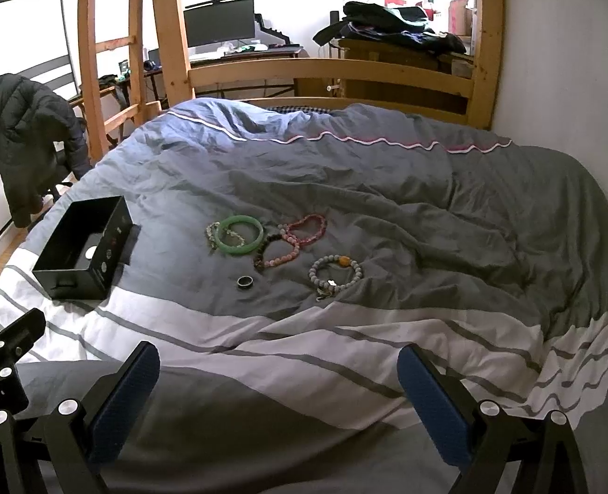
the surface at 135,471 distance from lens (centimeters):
16
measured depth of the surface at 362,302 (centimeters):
32
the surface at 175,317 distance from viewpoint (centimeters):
32
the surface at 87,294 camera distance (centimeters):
33
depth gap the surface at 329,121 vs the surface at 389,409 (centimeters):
46
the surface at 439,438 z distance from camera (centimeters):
7
